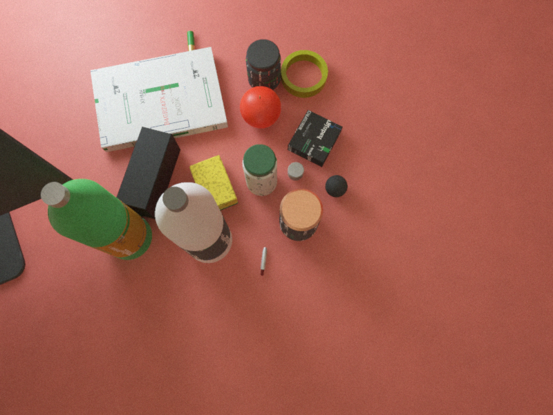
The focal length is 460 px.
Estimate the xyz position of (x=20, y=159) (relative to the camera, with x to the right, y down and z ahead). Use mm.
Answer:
(-361, -68, 652)

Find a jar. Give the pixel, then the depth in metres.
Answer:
(260, 169), 0.777 metres

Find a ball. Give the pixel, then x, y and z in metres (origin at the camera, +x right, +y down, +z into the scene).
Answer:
[336,186], at (0.112, -0.039, 0.865)

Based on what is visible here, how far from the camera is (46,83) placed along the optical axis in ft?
3.152

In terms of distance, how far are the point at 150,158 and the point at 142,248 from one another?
0.167 m

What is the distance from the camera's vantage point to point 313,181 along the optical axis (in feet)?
2.987

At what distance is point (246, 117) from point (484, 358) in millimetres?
621

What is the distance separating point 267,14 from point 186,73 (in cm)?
22.8

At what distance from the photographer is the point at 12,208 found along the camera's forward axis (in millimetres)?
781

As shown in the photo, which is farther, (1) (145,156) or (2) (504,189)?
(2) (504,189)

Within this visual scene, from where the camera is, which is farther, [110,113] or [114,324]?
[110,113]

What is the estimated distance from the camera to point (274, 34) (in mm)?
988

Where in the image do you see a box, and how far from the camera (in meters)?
(314, 138), 0.901 meters

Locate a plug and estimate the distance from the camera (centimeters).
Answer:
(263, 261), 86.4 centimeters

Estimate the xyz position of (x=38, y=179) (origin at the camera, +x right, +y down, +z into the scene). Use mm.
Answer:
(-374, -44, 726)

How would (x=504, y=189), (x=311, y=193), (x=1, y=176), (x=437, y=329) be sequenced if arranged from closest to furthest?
(x=1, y=176) < (x=311, y=193) < (x=437, y=329) < (x=504, y=189)

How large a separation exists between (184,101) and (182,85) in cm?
3.5

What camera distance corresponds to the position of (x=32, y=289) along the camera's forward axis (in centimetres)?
86.0

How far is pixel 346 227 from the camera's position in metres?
0.889

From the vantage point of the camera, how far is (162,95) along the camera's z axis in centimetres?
92.5

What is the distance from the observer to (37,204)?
0.899 metres
